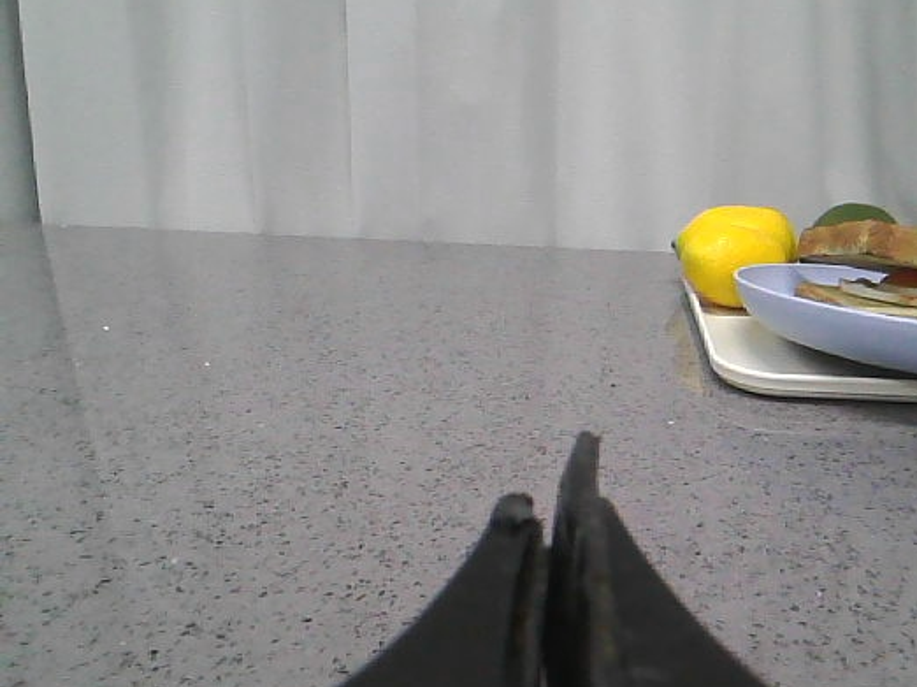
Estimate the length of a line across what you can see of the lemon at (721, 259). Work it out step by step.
Actual size ≈ 5.8 cm
Edge pixels: (692, 288), (753, 229)
Size in the image = sqrt((753 - 692)^2 + (288 - 229)^2) = 85 px
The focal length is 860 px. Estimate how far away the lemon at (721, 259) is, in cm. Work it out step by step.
Distance from the camera = focal length * actual size / size in the image = 860 * 5.8 / 85 = 58.7 cm
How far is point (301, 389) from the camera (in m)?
0.444
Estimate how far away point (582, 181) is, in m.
0.767
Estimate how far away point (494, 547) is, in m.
0.099
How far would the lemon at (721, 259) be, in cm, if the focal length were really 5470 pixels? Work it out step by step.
Distance from the camera = focal length * actual size / size in the image = 5470 * 5.8 / 85 = 373.2 cm
